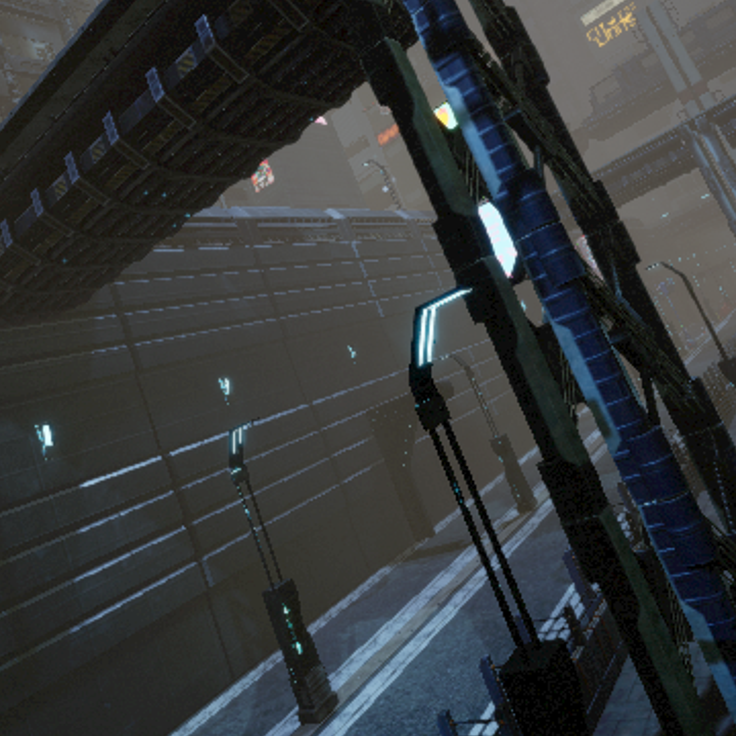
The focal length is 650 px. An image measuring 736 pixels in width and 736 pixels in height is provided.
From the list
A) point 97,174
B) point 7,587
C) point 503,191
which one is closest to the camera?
point 503,191

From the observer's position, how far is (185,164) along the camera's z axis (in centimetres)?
1154

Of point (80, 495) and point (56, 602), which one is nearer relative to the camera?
point (56, 602)

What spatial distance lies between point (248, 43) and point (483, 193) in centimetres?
416

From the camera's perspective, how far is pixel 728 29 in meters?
49.0

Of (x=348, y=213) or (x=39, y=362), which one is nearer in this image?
(x=39, y=362)

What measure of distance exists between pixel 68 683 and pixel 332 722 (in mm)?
5934

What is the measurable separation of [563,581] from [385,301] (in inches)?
625

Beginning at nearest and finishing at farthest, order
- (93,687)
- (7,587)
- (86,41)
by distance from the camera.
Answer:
(86,41) → (7,587) → (93,687)

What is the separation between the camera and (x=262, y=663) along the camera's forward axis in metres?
18.7

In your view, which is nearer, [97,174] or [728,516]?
[728,516]

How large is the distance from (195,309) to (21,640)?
955 cm

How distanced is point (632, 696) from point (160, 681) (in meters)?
11.2

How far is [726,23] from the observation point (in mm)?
52984

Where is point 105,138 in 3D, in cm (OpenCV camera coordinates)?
(-456, -406, 1098)

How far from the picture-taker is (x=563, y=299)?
6.92 meters

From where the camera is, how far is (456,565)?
19774 millimetres

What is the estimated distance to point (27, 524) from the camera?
15260mm

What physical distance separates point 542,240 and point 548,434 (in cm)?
213

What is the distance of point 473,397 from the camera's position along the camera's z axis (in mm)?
31347

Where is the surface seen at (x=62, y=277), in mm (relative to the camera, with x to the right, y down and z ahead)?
(-6707, -2116, 14429)

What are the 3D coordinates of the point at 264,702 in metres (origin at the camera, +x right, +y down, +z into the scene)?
(-2.23, 7.11, 15.88)

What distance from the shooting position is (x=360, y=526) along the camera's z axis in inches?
917
